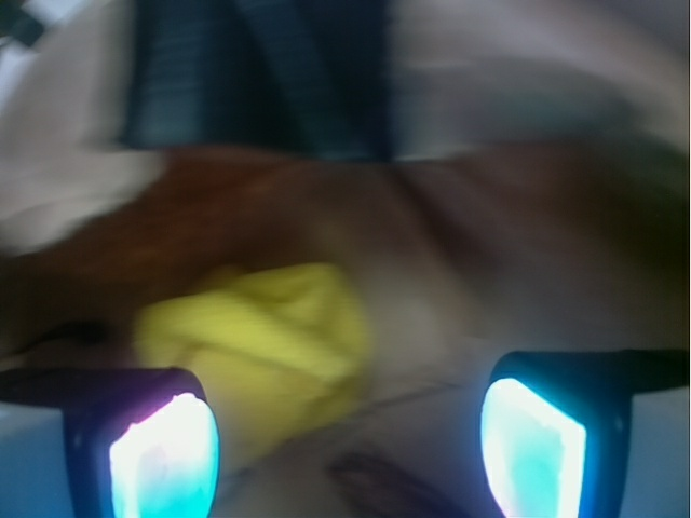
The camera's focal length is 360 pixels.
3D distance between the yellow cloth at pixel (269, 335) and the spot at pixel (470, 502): 9.4 cm
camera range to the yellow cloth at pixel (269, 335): 11.7 cm
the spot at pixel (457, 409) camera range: 12.7 cm
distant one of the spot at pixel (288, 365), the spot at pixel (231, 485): the spot at pixel (231, 485)
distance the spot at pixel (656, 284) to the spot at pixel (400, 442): 11.0 cm
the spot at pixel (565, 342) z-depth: 12.2 cm
